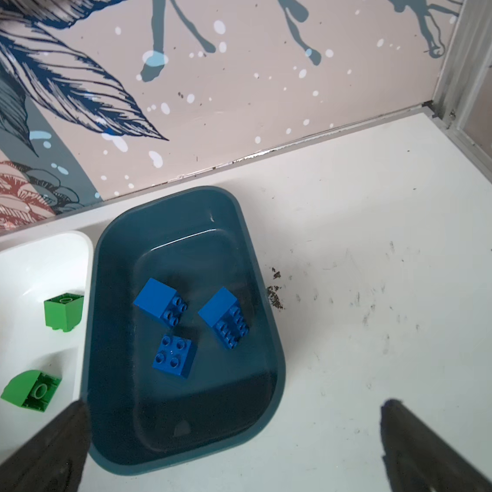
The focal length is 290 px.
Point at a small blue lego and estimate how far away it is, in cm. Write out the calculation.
Location: (160, 301)
Opposite edges: (142, 289), (181, 314)
Span in the image = sqrt((181 - 142)^2 + (314 - 289)^2) = 46 px
Real span ≈ 4.9 cm
Depth = focal length * real span / span in the image = 290 * 4.9 / 46 = 30.9 cm
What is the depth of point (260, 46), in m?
0.374
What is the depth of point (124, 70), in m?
0.372
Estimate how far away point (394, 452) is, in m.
0.085
